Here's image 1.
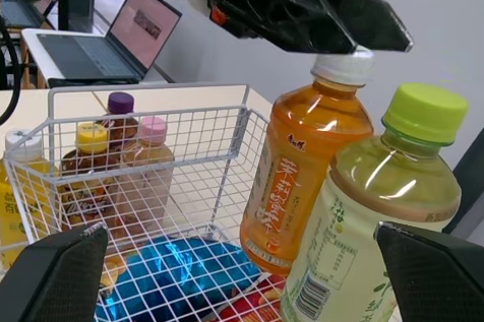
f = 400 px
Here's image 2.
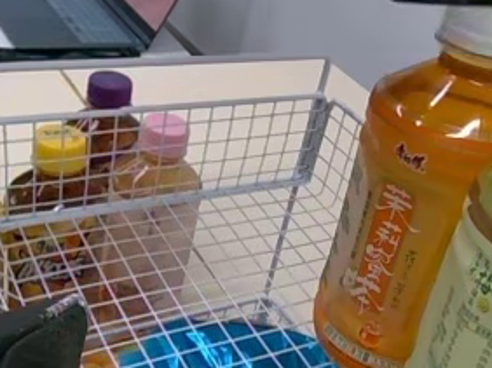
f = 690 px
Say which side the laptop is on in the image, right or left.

left

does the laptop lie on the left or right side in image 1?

left

